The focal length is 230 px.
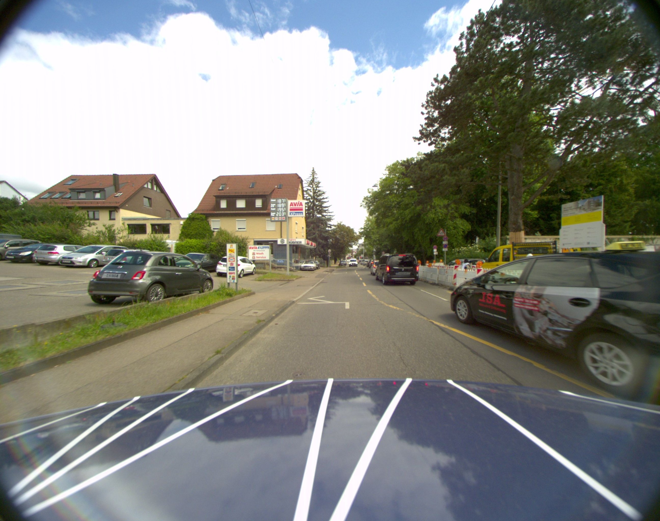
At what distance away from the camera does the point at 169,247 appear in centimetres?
2096

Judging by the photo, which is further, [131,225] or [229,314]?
[131,225]

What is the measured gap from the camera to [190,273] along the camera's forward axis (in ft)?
25.1

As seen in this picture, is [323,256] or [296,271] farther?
[323,256]

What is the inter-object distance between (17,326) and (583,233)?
69.1 feet

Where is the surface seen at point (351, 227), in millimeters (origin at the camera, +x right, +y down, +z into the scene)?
(3900, -6973, 44918)

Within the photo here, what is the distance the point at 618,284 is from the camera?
2.54m

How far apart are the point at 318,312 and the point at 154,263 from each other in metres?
4.87

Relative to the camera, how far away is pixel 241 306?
26.1 feet

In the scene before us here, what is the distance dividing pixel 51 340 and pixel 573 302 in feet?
25.2

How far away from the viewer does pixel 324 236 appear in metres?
48.2

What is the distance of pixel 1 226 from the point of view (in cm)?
2076

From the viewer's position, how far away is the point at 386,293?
36.0 feet

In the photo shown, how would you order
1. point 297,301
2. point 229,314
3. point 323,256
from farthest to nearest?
1. point 323,256
2. point 297,301
3. point 229,314

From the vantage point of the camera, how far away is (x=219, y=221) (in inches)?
1156

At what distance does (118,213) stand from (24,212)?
9113mm

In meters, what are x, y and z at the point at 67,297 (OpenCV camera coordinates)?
(-8.63, 1.13, 7.58)

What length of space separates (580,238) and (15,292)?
24747 millimetres

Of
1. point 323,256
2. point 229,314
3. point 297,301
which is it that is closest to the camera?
point 229,314

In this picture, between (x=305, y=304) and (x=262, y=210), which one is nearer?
(x=305, y=304)

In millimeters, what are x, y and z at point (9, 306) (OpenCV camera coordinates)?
(-8753, 1180, 6295)

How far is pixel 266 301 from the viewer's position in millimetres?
8964

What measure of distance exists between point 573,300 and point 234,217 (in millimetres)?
30915
